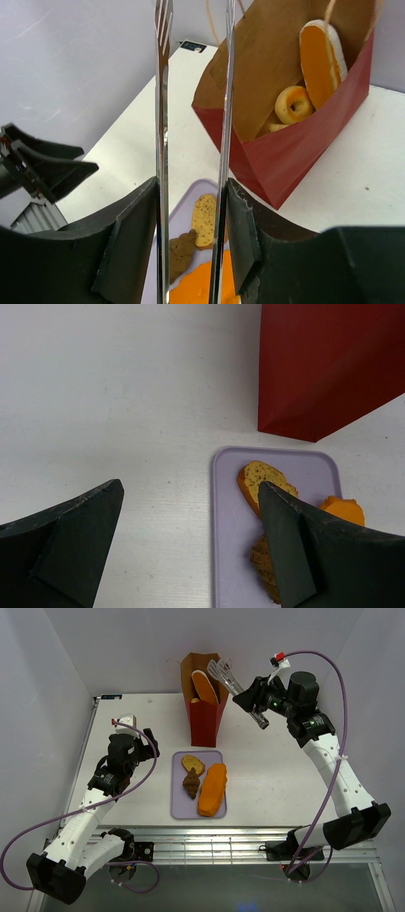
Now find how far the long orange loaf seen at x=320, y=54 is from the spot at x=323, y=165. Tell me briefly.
The distance is about 0.213 metres.

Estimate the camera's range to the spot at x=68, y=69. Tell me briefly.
It's 0.706 metres away.

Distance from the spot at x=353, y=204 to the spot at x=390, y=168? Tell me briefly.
roughly 0.097 metres

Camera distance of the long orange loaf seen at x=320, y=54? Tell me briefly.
Its depth is about 0.457 metres.

